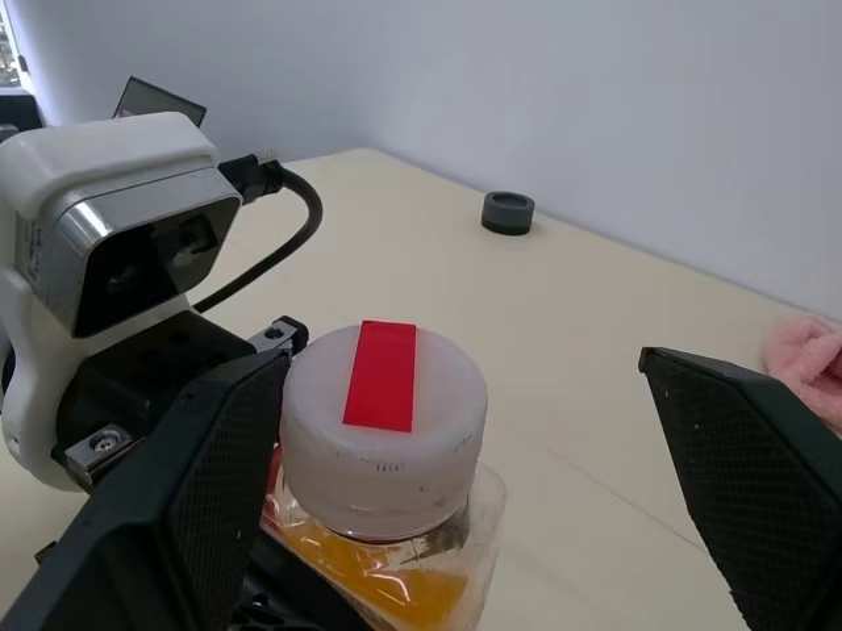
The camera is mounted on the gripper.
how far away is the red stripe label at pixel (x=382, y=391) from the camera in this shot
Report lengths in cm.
The red stripe label at pixel (x=382, y=391) is at a depth of 9.5 centimetres.
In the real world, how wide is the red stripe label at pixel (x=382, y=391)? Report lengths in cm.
The width across the red stripe label at pixel (x=382, y=391) works out to 1.1 centimetres.
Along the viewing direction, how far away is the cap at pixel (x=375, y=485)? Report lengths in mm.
The cap at pixel (x=375, y=485) lies at roughly 87 millimetres from the camera.
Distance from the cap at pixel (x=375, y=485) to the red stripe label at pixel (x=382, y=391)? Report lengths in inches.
distance from the red stripe label at pixel (x=382, y=391) to the cap at pixel (x=375, y=485) is roughly 0.7 inches
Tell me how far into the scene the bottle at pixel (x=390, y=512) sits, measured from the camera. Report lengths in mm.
The camera sees the bottle at pixel (x=390, y=512) at a depth of 91 millimetres.
